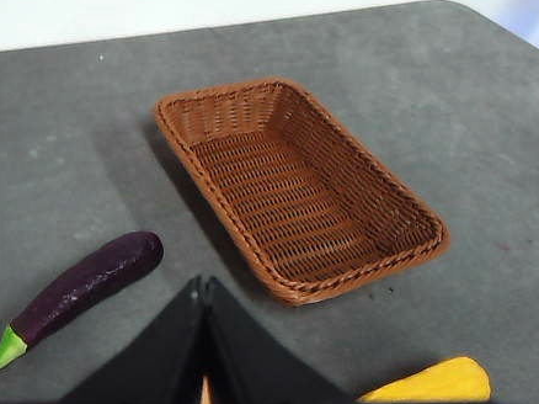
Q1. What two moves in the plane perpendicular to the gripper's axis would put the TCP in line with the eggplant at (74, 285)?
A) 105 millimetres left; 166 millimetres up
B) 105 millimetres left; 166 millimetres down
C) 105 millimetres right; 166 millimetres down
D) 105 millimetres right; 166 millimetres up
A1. B) 105 millimetres left; 166 millimetres down

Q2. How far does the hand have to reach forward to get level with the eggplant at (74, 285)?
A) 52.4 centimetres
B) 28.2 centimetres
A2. B) 28.2 centimetres

